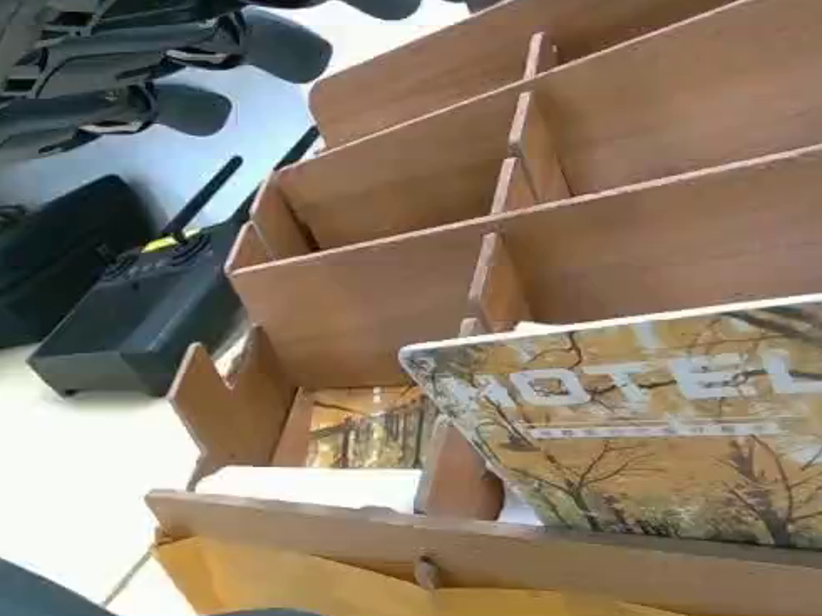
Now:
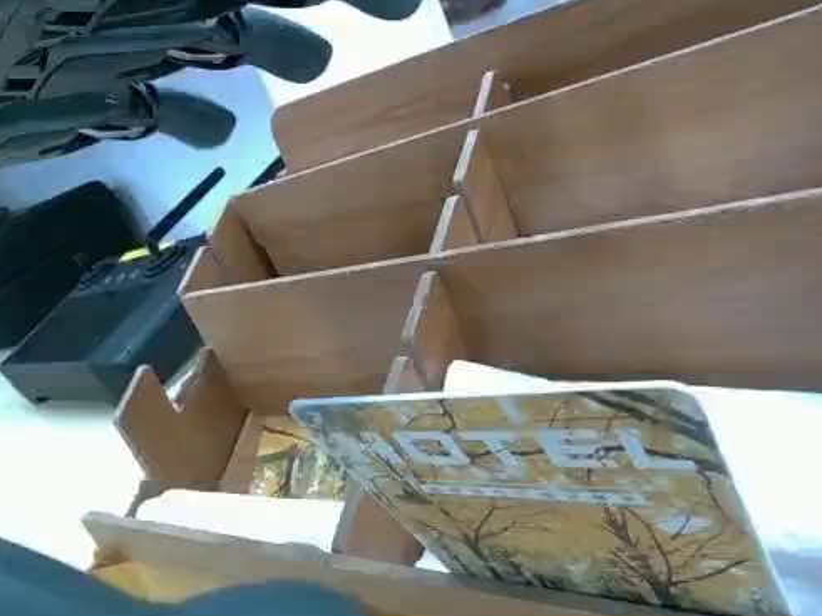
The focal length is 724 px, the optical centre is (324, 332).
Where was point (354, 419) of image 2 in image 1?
[469, 361]
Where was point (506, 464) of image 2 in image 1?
[630, 399]
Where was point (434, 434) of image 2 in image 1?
[555, 371]
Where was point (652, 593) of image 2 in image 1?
[766, 532]
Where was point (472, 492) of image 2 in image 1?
[586, 434]
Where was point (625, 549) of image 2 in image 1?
[745, 486]
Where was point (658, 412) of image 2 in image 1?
[812, 329]
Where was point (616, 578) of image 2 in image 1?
[729, 518]
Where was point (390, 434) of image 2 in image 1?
[507, 375]
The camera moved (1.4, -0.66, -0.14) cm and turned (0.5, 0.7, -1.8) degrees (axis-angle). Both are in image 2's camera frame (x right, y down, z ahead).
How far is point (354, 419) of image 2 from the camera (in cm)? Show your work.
Match in image 1: (469, 361)
Lens distortion: small
Without the rotation = (469, 361) rotated by (-0.5, -0.7, 1.8) degrees = (459, 372)
Disparity in x = 459 - 354 = 105 px
Pixels from centre = 459 - 324 = 135 px
Depth = (focal length · move right - pixels from centre · move ahead) / disparity = (724 · 1.4 - 135 · (-0.14)) / 105 = (1013.6 - (-18.9)) / 105 = 1032.5 / 105 = 9.8 cm
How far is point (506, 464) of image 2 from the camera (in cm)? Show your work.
Match in image 1: (630, 399)
Lens distortion: small
Without the rotation = (630, 399) rotated by (-0.5, -0.7, 1.8) degrees = (618, 414)
Disparity in x = 618 - 506 = 112 px
Pixels from centre = 618 - 324 = 294 px
Depth = (focal length · move right - pixels from centre · move ahead) / disparity = (724 · 1.4 - 294 · (-0.14)) / 112 = (1013.6 - (-41.16)) / 112 = 1054.76 / 112 = 9.4 cm
